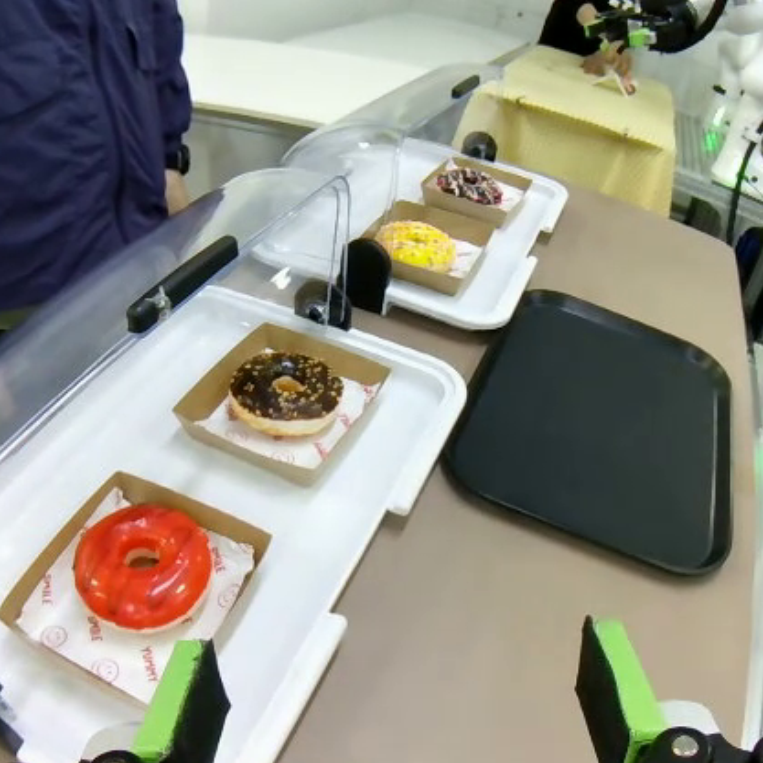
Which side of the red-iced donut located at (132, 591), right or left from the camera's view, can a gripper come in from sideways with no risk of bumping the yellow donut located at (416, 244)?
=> left
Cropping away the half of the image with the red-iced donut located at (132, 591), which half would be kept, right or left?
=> right
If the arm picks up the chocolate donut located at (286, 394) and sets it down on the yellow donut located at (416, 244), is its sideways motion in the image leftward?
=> no
